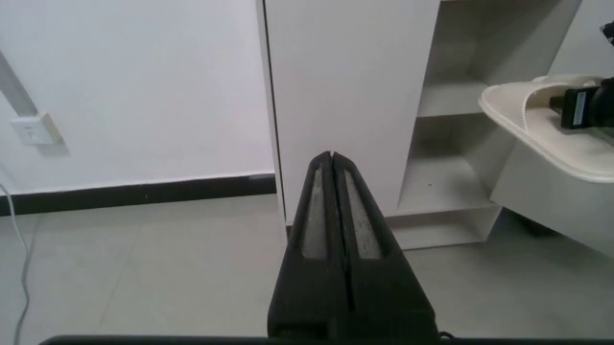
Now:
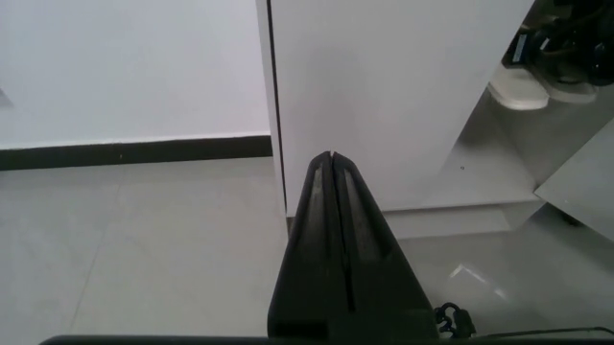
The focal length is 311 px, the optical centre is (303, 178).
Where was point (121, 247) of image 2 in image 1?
[144, 268]
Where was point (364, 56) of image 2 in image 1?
[331, 88]
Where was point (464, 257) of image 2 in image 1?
[442, 264]
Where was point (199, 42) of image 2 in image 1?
[218, 100]
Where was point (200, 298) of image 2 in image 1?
[213, 306]
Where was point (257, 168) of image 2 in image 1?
[261, 204]
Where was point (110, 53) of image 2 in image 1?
[152, 110]
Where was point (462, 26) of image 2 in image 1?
[390, 67]
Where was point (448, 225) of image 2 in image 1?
[425, 239]
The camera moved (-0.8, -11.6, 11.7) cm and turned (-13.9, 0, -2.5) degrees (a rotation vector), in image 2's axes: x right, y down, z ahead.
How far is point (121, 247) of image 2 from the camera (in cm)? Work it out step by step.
Match in image 1: (144, 268)
Lens distortion: small
With the camera's turn undone = (144, 268) rotated by (13.9, 0, 2.5) degrees = (148, 184)
Disparity in y = 184 - 247 = -63 px
Pixels from centre = 184 - 178 = 6 px
Depth = (focal length * move down - pixels from centre * move ahead) / disparity = (311 * (-11.6) - 6 * 11.7) / (-63) = (-3607.6 - 70.2) / (-63) = -3677.8 / (-63) = 58.4 cm
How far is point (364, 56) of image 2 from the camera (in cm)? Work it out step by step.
Match in image 1: (331, 88)
Lens distortion: small
With the camera's turn undone = (331, 88) rotated by (13.9, 0, 2.5) degrees = (340, 0)
Disparity in y = 0 - 56 = -56 px
Pixels from centre = 0 - 178 = -178 px
Depth = (focal length * move down - pixels from centre * move ahead) / disparity = (311 * (-11.6) - (-178) * 11.7) / (-56) = (-3607.6 - (-2082.6)) / (-56) = -1525 / (-56) = 27.2 cm
